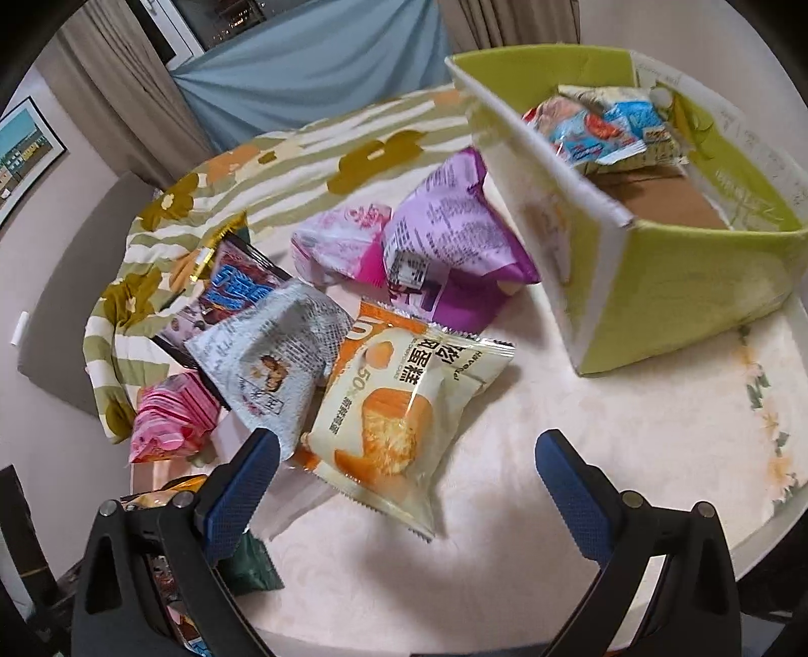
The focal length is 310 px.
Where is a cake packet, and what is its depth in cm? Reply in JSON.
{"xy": [402, 384], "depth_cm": 15.0}
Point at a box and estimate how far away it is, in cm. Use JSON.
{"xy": [635, 288], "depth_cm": 8.7}
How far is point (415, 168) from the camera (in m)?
0.600
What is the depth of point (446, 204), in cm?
16.7
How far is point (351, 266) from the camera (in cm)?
22.5
